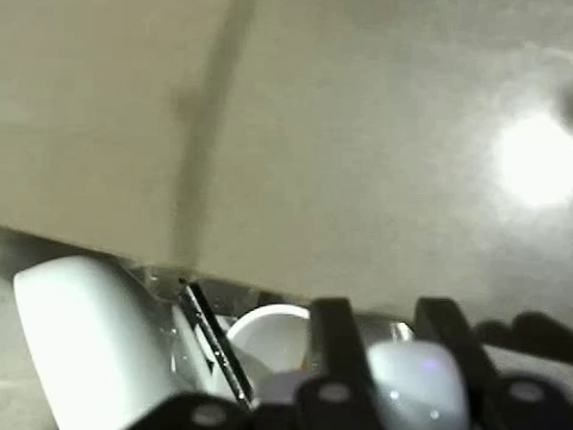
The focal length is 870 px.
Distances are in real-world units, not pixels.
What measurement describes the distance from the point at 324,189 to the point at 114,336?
0.613 ft

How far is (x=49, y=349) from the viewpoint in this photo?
36.0 cm

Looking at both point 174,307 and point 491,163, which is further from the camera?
point 174,307

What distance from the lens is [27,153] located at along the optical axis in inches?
11.62

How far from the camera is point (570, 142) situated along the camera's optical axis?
0.179 m

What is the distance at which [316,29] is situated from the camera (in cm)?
22.0

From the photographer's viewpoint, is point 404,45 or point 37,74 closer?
point 404,45

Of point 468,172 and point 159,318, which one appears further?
point 159,318

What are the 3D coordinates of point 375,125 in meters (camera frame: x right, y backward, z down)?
(0.020, -0.208, -0.021)

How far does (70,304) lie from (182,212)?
6.04 inches

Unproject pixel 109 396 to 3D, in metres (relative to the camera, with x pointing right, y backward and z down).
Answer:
(-0.075, -0.358, 0.076)

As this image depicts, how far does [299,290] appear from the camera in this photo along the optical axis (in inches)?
8.63

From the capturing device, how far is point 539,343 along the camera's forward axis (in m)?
0.180

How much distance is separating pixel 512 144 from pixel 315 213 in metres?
0.052

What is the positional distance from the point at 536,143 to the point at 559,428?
7.7 cm

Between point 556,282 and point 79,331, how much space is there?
0.241 metres

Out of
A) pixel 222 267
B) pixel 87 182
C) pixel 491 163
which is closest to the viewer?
pixel 491 163

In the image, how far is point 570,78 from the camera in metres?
0.179

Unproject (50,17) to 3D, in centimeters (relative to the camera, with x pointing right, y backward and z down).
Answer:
(-7.8, -29.0, -6.5)

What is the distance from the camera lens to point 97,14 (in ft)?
0.901

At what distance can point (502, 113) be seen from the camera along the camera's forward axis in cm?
18.8

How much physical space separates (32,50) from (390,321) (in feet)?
0.535

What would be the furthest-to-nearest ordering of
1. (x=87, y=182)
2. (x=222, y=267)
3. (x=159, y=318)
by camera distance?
1. (x=159, y=318)
2. (x=87, y=182)
3. (x=222, y=267)
